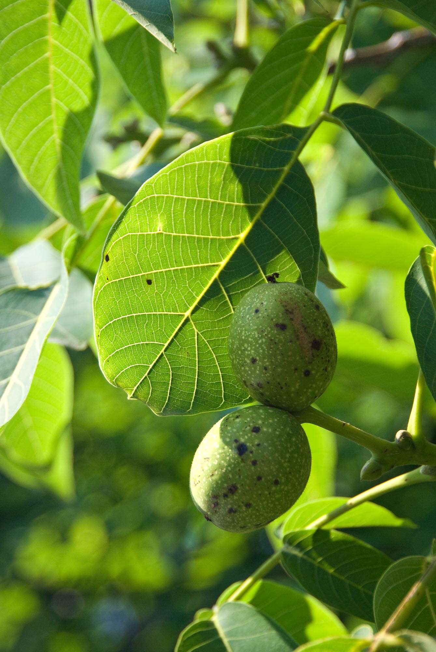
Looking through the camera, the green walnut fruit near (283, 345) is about 33.0 centimetres away.
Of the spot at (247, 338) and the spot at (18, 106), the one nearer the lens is the spot at (247, 338).
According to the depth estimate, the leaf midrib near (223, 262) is 36.0 centimetres from the camera.
